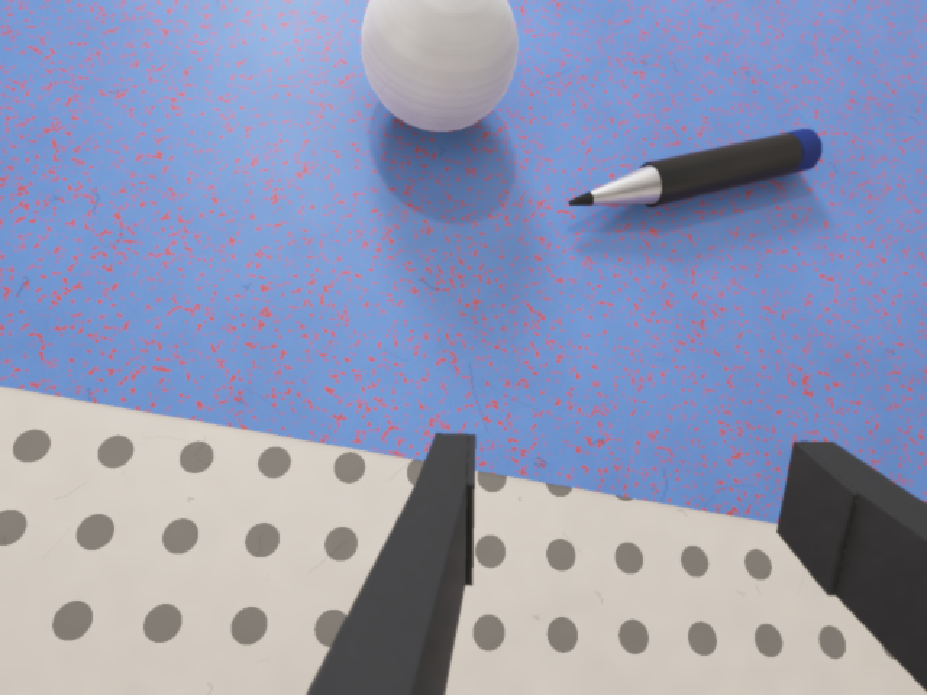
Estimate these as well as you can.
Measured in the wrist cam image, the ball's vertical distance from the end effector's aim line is 9.7 cm up.
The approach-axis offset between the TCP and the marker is 13.5 cm.
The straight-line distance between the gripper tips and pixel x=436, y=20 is 15.3 cm.
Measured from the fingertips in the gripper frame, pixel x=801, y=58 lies 12.7 cm right, 11.5 cm up and 21.6 cm forward.
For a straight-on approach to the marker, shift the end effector 5.9 cm right and 6.2 cm up.
